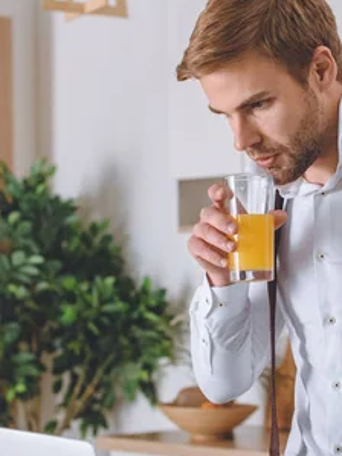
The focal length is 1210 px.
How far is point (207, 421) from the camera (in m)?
4.004
